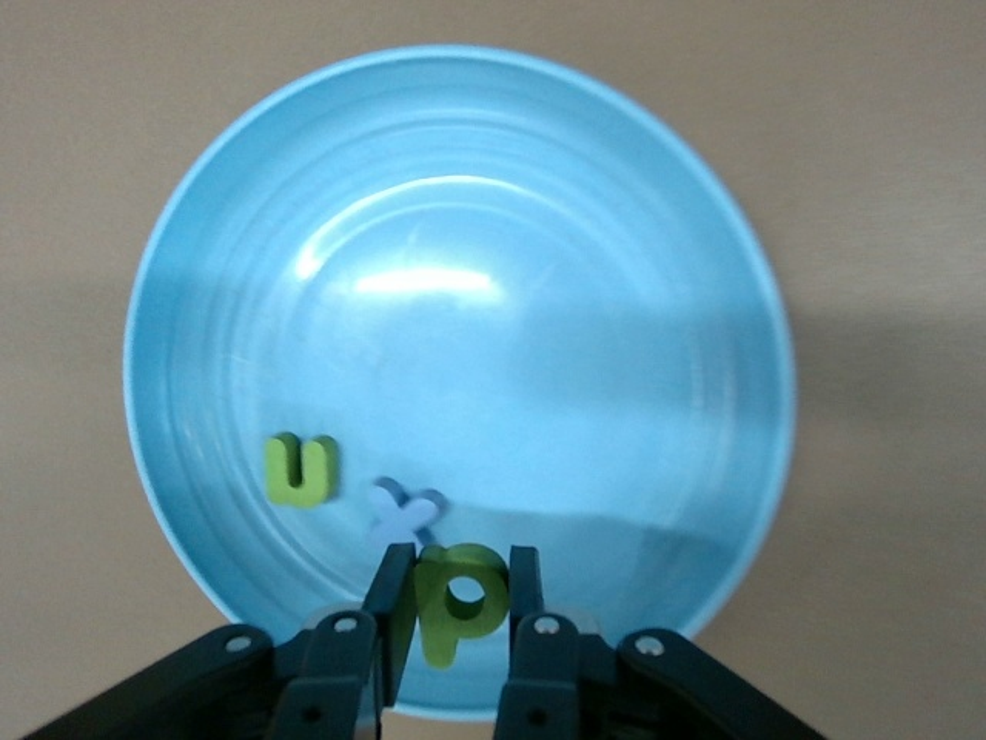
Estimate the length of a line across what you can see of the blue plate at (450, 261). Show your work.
Actual size: about 19.5 cm
Edges: (125, 343), (788, 343)
Size in the image = 788 - 125 = 663 px
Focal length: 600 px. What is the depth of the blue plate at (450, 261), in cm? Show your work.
Distance = focal length * actual size / size in the image = 600 * 19.5 / 663 = 17.6 cm
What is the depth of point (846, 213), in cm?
17.3
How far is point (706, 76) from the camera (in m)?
0.174
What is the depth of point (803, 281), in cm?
17.7
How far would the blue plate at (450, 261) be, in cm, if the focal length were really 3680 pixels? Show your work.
Distance = focal length * actual size / size in the image = 3680 * 19.5 / 663 = 108.2 cm
